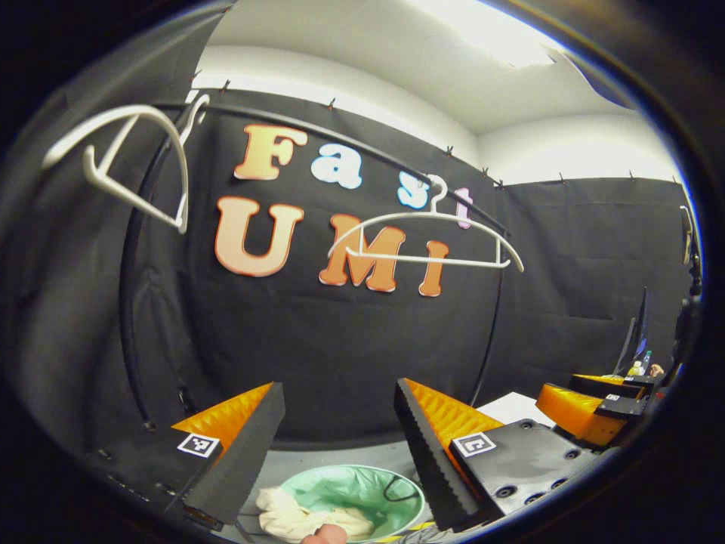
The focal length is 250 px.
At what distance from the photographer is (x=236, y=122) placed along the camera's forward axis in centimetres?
74.7

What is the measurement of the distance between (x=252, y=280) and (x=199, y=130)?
2.595 ft

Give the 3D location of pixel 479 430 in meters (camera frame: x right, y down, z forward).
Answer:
(0.058, 0.084, 0.081)

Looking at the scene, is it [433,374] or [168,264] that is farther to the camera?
[433,374]

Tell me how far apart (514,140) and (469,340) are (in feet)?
8.131

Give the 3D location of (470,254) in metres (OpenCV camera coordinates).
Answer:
(0.600, -0.111, 1.238)

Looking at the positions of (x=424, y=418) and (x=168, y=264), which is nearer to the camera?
(x=424, y=418)

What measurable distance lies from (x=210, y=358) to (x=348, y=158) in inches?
45.30

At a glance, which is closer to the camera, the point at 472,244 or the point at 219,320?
the point at 219,320

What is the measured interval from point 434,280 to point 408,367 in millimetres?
509

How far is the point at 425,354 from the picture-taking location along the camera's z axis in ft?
3.780

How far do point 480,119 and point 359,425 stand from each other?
341.1 centimetres

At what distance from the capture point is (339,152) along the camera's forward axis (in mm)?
949

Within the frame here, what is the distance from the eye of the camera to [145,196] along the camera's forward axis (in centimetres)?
16.4

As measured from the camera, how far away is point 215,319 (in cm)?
80.0

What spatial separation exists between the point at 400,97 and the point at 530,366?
8.745ft

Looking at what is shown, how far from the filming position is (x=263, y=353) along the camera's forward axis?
2.845 feet

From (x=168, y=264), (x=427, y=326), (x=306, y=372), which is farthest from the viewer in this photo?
(x=427, y=326)

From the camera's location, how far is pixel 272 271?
2.841 ft

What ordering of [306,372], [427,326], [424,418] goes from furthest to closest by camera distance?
[427,326] > [306,372] > [424,418]

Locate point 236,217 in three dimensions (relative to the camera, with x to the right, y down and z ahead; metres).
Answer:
(-0.466, -0.234, 0.797)

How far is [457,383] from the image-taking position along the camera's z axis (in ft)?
4.151

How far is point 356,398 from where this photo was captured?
40.12 inches
